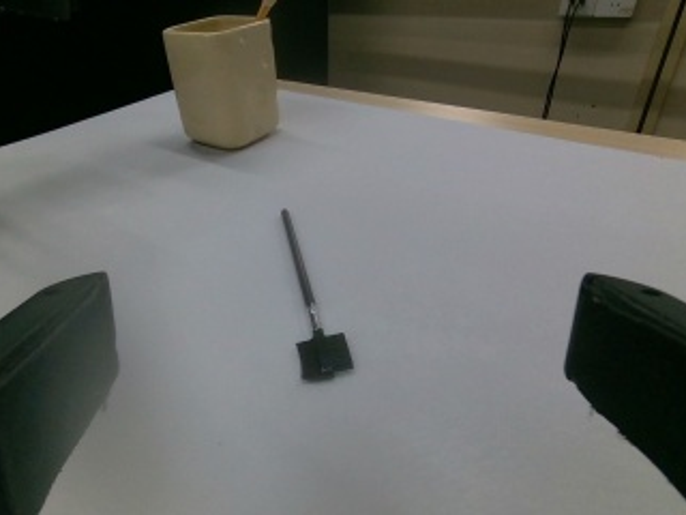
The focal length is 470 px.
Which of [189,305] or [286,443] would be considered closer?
[286,443]

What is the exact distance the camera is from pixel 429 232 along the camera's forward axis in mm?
322

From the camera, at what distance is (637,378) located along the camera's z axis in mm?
80

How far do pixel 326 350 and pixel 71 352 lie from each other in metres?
0.168

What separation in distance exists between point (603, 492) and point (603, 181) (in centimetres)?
26.1

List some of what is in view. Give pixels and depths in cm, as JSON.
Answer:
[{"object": "black brush", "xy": [309, 290], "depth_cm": 26.8}]

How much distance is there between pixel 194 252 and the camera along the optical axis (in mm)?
313

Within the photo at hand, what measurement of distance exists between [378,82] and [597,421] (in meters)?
1.674

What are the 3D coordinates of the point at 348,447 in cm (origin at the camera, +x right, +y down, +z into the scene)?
(0.2, 7.8, 19.3)

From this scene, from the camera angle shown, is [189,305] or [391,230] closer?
[189,305]

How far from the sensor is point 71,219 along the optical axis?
0.356 meters

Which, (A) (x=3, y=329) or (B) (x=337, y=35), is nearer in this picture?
(A) (x=3, y=329)

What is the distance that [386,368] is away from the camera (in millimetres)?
227

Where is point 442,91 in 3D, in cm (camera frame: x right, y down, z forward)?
(33.2, -56.2, 161.0)

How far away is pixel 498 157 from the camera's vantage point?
41.2cm

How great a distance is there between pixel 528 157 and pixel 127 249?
331 millimetres

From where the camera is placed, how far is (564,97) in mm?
1420

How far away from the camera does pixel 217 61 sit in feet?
1.312
